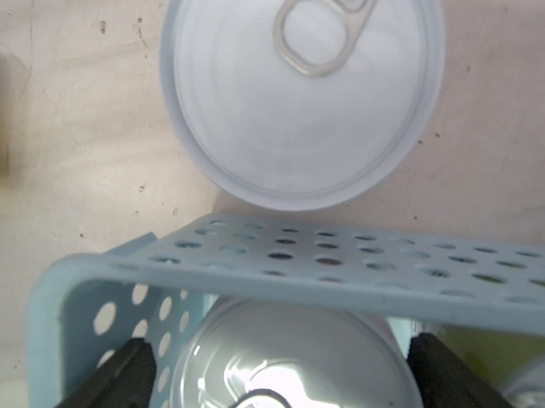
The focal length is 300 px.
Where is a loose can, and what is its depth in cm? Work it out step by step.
Location: (301, 63)
Opposite edges: (160, 67), (442, 67)
Apparent span = 442 - 160 = 282 px
Physical span: about 7.6 cm
Distance = focal length * physical span / apparent span = 300 * 7.6 / 282 = 8.1 cm
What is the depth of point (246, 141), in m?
0.085
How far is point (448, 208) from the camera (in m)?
0.135
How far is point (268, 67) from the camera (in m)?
0.082
